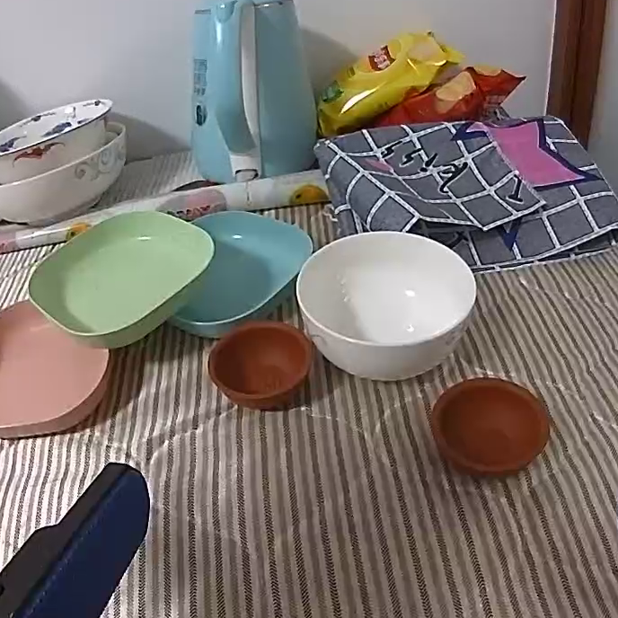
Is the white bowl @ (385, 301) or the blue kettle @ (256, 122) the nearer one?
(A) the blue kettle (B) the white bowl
(B) the white bowl
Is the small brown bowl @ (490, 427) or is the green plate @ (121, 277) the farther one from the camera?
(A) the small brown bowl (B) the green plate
(B) the green plate
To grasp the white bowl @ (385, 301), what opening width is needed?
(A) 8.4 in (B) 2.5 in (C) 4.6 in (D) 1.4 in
(C) 4.6 in
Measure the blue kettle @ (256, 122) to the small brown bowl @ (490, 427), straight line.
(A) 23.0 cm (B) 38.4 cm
(B) 38.4 cm
